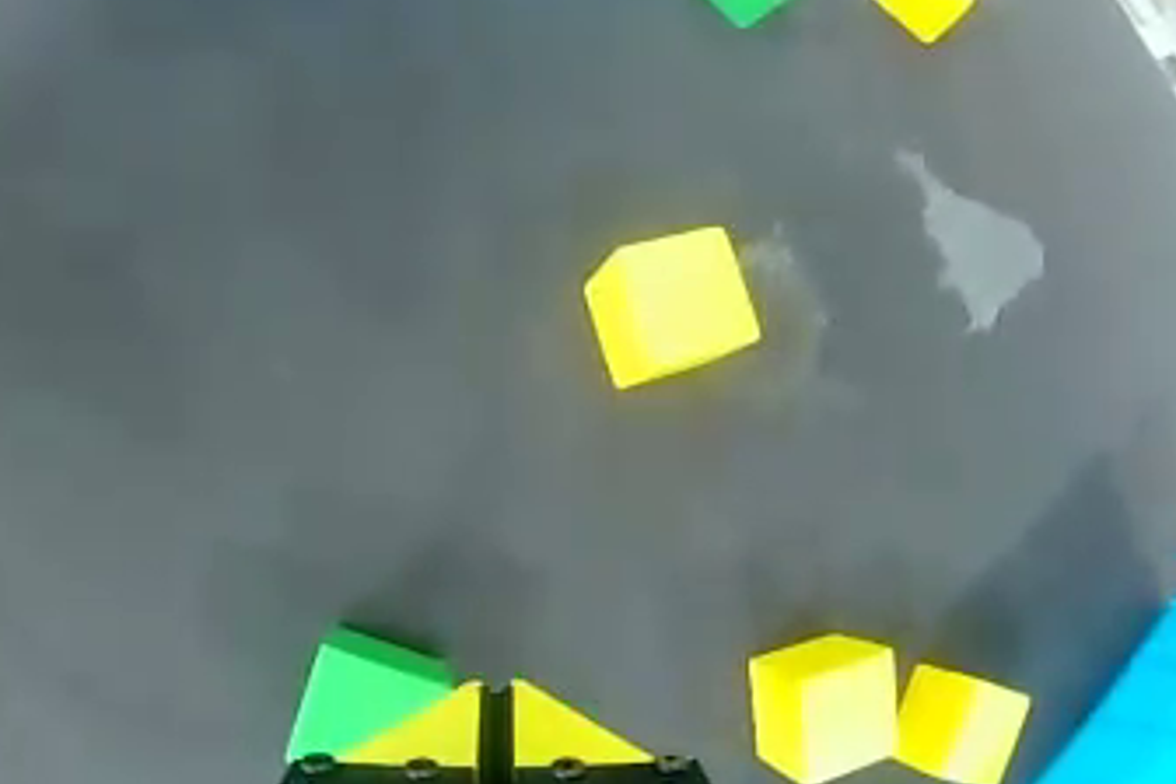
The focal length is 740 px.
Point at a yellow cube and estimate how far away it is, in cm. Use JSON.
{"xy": [666, 299], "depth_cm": 16.6}
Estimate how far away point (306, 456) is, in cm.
18.0
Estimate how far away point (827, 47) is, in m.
0.213
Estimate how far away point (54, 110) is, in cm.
17.9
